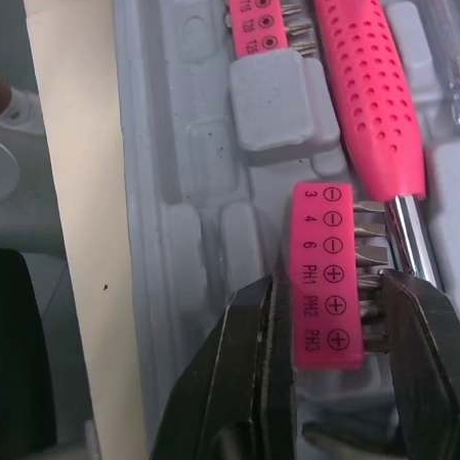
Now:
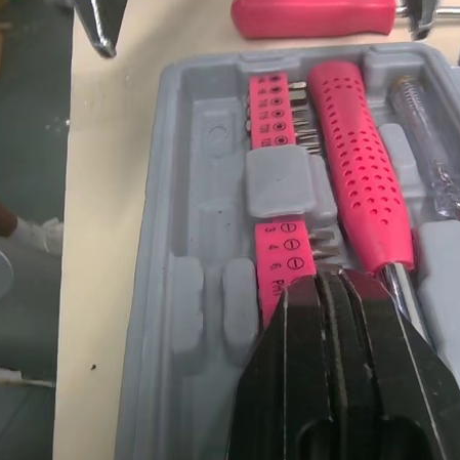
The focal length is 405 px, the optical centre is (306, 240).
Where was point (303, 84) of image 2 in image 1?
out of view
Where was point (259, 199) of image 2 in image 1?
[250, 127]
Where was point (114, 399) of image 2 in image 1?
[135, 347]
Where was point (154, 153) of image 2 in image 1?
[120, 74]
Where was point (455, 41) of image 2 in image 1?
out of view
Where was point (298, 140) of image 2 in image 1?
[290, 38]
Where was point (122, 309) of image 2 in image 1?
[124, 258]
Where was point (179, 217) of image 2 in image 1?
[164, 155]
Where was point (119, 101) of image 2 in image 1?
out of view
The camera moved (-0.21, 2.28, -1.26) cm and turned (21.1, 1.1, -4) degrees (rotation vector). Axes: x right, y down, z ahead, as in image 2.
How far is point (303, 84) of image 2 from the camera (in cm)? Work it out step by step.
In image 1: out of view, so can't triangulate
Depth: about 16.7 cm
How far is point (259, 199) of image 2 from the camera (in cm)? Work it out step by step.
In image 1: (250, 127)
Lens distortion: small
Corrected for the turn = (250, 127) rotated by (-21.1, -1.1, 4) degrees = (247, 275)
Disparity in y = 275 - 199 = 76 px
Pixels from centre = 275 - 240 = 35 px
Depth = (focal length * move down - pixels from centre * move ahead) / disparity = (405 * 2.28 - 35 * (-1.26)) / 76 = (923.4 - (-44.1)) / 76 = 967.5 / 76 = 12.7 cm
